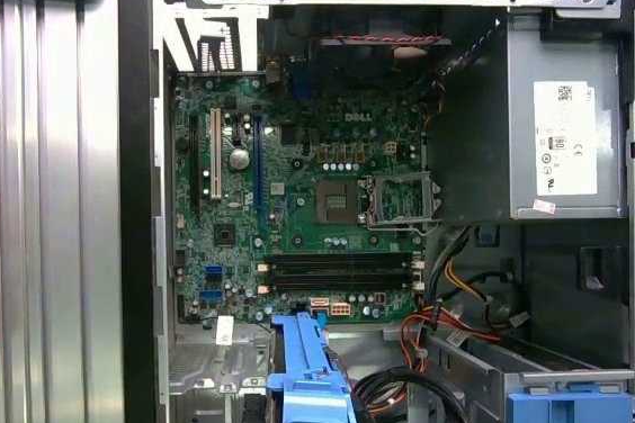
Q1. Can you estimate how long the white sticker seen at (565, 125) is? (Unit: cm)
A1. About 7.7 cm.

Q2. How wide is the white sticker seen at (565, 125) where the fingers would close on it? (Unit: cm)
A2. About 4.3 cm.

